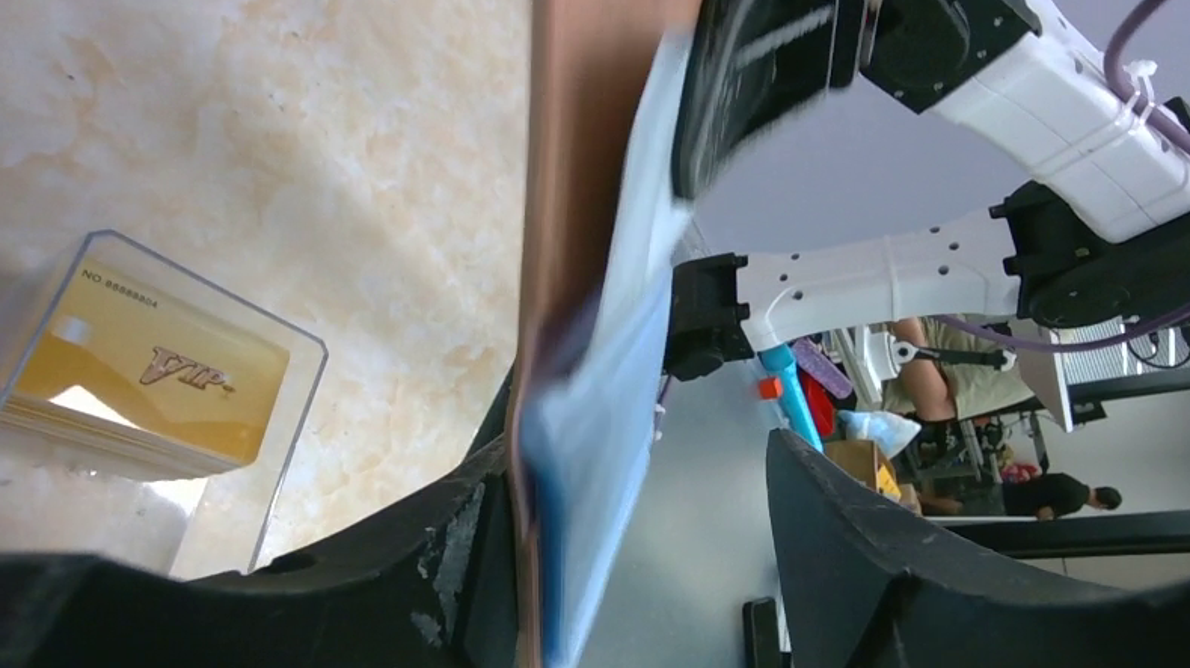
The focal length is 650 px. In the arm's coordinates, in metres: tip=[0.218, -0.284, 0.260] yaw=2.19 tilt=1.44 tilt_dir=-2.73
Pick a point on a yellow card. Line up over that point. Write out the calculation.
Yellow card: pixel (144, 367)
Spot straight below the gripper: (144, 545)
Gap right in the image: about -0.037 m
Gap up in the image: about 0.056 m
Image right, in the arm's axes = (cos(yaw), sin(yaw)) = (cos(2.19), sin(2.19)) = (-0.580, 0.814)
Image up, in the arm's axes = (-sin(yaw), cos(yaw)) = (-0.814, -0.580)
Move = gap right * image right + gap up * image up = -0.037 * (-0.580, 0.814) + 0.056 * (-0.814, -0.580) = (-0.024, -0.063) m
Goal = tip + move = (0.218, -0.284) + (-0.024, -0.063) = (0.194, -0.347) m
Distance to move = sqrt((-0.024)^2 + (-0.063)^2) = 0.067 m
Lined up before moving (within 0.02 m)? 0.067 >= 0.02, so no
